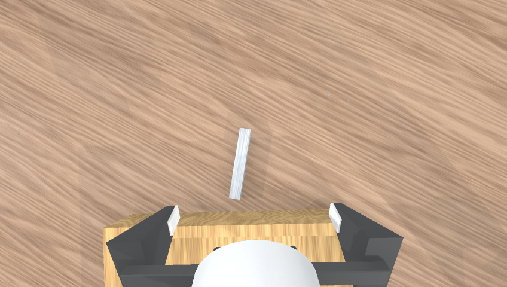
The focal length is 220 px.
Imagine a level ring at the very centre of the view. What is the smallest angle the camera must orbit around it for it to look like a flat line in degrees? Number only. 85
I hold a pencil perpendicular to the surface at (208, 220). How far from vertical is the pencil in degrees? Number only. 90
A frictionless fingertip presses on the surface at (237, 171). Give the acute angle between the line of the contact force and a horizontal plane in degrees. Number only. 90
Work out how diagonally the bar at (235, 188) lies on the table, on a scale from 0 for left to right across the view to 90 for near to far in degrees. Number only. 81
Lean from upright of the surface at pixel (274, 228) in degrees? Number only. 90
